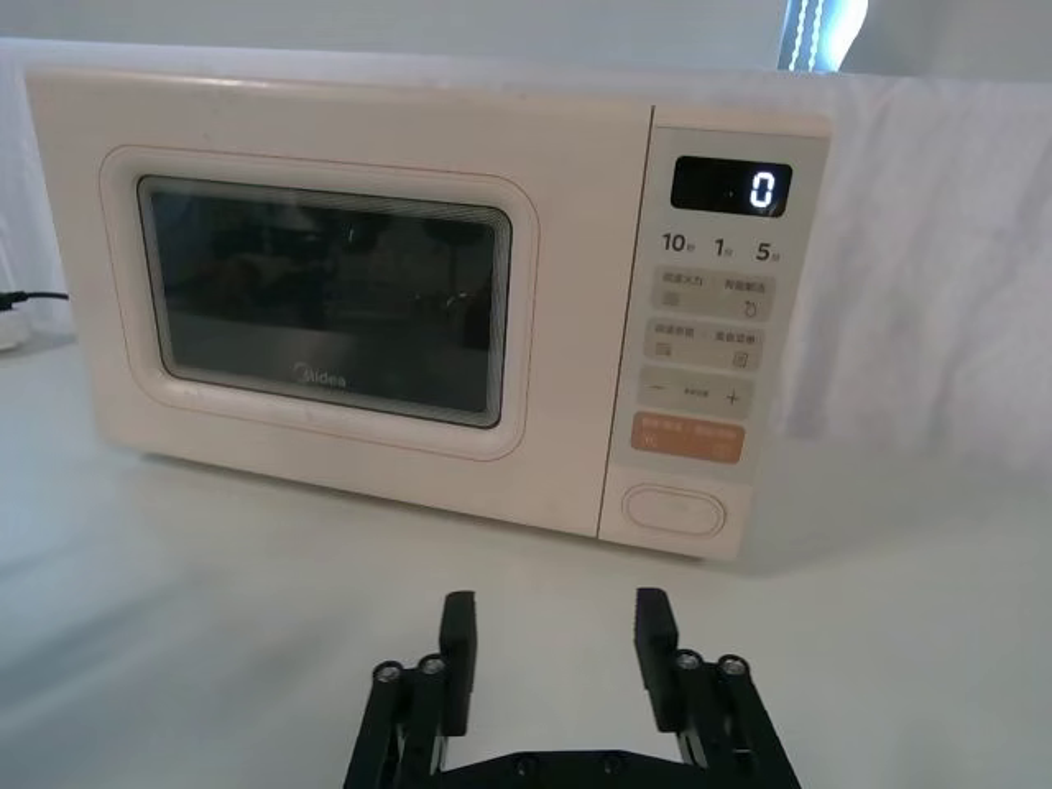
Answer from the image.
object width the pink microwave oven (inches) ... 9
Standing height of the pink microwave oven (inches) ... 10
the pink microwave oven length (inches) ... 17
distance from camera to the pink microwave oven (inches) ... 13
